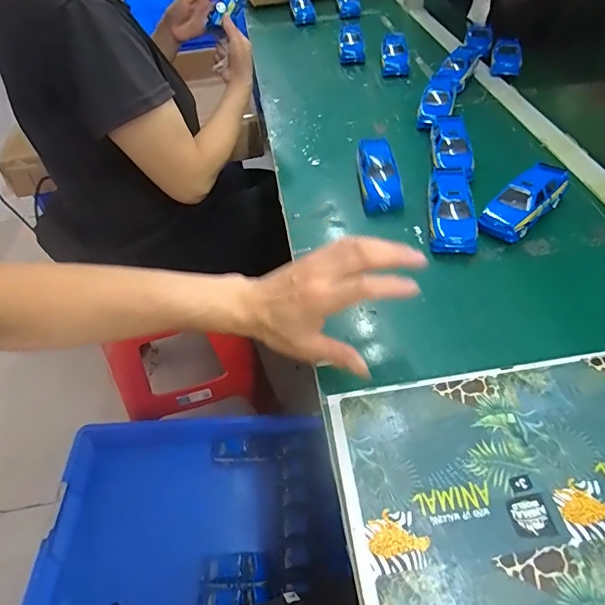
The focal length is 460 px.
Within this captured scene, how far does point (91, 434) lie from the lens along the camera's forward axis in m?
1.002

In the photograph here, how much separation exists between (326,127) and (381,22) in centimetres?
53.2

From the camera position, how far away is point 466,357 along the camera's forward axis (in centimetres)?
44.8

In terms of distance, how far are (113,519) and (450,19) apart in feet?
4.921

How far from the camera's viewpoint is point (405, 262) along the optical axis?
1.319ft

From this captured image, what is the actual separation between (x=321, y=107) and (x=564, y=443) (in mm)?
656

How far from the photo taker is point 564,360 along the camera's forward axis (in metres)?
0.438

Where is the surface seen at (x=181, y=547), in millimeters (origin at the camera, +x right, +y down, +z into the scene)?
(-232, 468, 914)

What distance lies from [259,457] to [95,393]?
1.714 feet

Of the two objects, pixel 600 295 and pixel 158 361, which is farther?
pixel 158 361

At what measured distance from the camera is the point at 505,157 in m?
0.672

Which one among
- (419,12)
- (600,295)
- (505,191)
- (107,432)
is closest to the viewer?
(600,295)

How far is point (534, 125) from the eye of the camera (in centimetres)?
70.6

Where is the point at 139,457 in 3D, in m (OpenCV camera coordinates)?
(-0.349, 0.330, 1.010)

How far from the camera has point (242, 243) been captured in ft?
3.326

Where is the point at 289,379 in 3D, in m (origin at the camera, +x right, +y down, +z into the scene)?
(-0.035, 0.204, 1.252)

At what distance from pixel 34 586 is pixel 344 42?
1.190 meters

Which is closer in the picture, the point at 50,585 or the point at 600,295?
the point at 600,295

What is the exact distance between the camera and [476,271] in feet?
1.739

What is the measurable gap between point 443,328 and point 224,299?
0.727ft

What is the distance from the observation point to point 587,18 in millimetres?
936

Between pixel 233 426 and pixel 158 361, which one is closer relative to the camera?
pixel 233 426

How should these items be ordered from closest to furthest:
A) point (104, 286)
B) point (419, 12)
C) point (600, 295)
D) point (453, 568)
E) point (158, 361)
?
1. point (453, 568)
2. point (104, 286)
3. point (600, 295)
4. point (419, 12)
5. point (158, 361)
